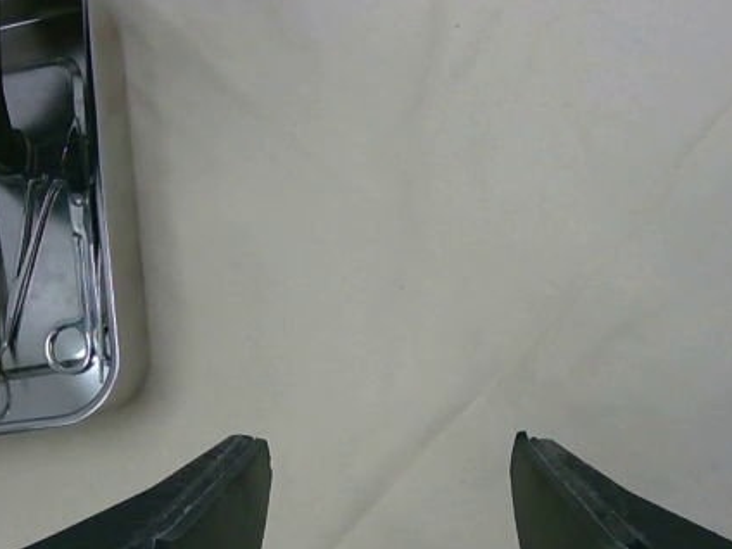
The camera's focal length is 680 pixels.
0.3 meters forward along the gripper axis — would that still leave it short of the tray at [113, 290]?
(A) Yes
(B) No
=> (B)
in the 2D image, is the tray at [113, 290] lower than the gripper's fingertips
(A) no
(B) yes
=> (A)
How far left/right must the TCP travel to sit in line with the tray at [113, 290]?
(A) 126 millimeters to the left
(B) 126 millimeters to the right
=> (A)
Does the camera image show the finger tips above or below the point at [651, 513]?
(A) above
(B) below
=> (A)
